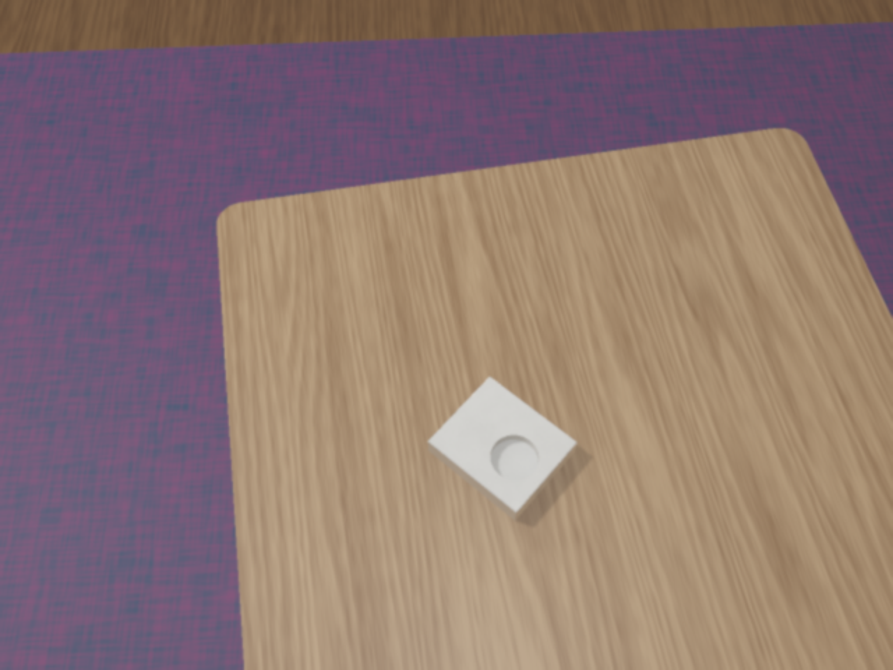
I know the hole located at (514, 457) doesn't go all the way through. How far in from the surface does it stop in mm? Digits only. 6
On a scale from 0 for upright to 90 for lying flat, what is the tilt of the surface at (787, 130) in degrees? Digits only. 87
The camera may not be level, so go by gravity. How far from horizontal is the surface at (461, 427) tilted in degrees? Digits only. 0
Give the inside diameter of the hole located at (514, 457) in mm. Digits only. 26
